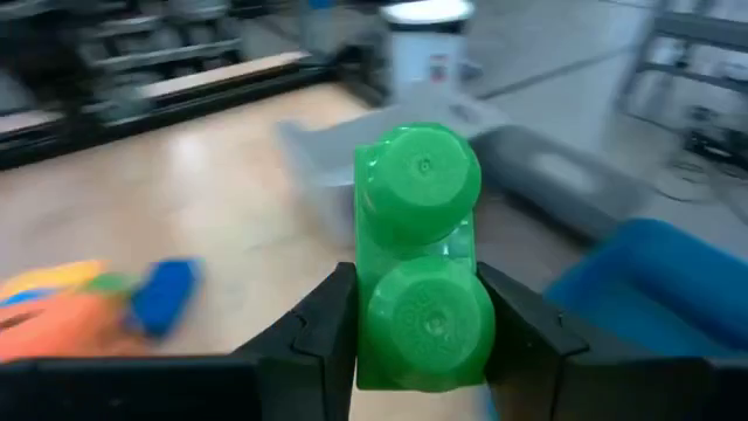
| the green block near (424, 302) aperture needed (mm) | 29 |
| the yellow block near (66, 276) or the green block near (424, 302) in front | green block |
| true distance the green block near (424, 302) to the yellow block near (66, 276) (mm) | 350 |
